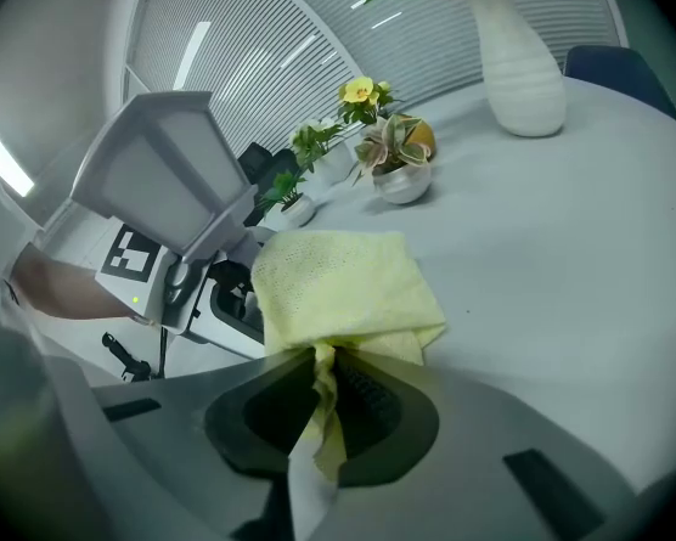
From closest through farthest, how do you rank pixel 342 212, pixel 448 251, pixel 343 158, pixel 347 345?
pixel 347 345, pixel 448 251, pixel 342 212, pixel 343 158

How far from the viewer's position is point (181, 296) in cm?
12.5

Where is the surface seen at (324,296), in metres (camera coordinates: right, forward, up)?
(-0.008, 0.105, -0.015)

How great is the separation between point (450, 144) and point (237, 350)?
1.188ft

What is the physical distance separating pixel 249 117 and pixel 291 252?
1.10m

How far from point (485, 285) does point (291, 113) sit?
0.99 meters

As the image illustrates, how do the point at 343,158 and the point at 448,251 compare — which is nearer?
the point at 448,251

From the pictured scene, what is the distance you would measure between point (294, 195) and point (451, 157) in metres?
0.25

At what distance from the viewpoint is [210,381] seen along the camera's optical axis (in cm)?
5.5

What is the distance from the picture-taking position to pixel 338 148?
332 mm

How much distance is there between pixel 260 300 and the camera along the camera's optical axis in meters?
0.10

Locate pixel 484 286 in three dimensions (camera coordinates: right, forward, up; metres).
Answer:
(0.091, 0.099, -0.011)

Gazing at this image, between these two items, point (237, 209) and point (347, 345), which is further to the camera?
point (347, 345)

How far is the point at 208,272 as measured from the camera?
0.14 metres

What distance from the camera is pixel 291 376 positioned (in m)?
0.08

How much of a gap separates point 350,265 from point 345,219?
15.3 centimetres

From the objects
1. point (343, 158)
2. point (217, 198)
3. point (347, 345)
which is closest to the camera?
point (217, 198)

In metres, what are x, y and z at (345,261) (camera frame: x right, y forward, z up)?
(0.005, 0.108, 0.005)

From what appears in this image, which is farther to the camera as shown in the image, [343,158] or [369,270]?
[343,158]

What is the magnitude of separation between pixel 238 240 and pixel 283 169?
89.7cm

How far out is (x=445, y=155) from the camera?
208mm

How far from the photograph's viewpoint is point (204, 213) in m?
0.06

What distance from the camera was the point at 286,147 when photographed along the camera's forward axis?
0.83 metres
